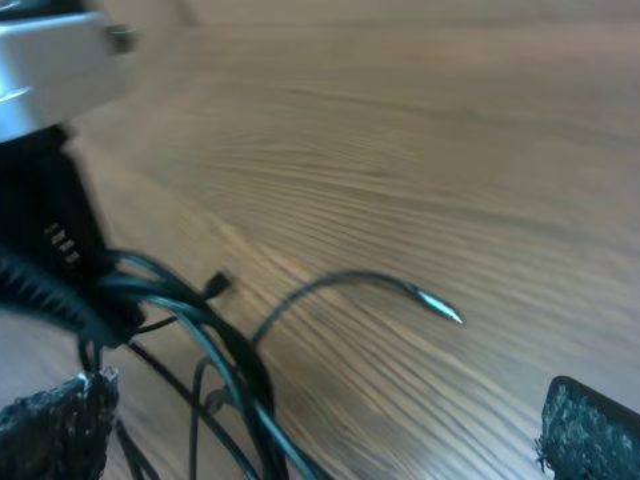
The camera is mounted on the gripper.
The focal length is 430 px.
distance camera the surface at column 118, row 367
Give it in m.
0.386
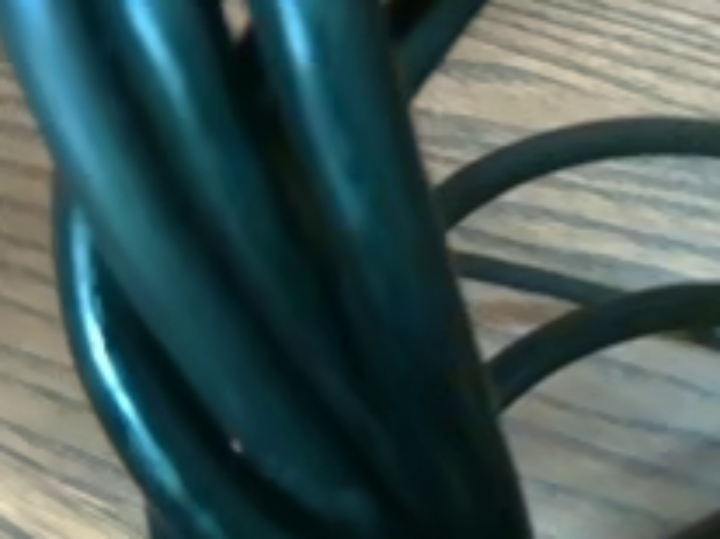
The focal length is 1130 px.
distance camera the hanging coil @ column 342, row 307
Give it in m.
0.064
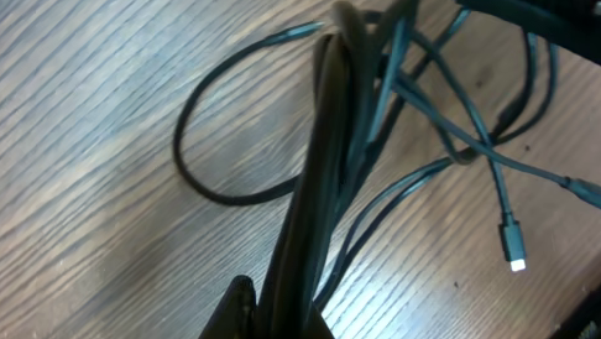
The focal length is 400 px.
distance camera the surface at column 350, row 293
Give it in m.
0.310
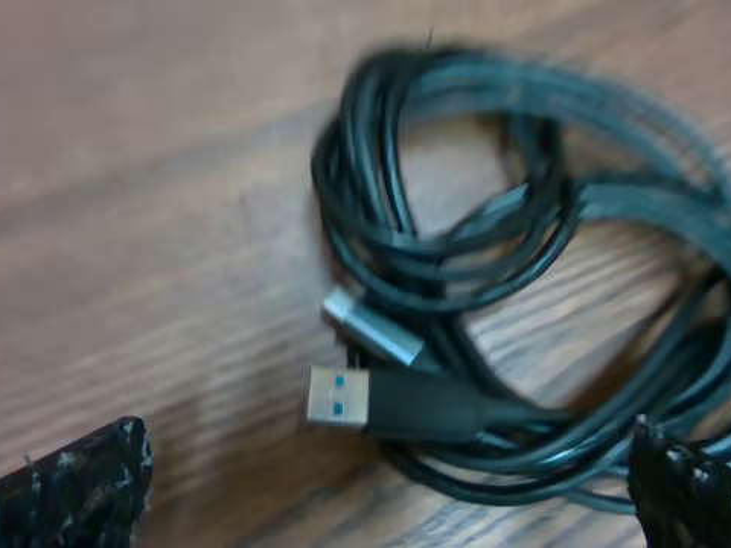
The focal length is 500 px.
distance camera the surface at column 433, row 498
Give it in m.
0.131
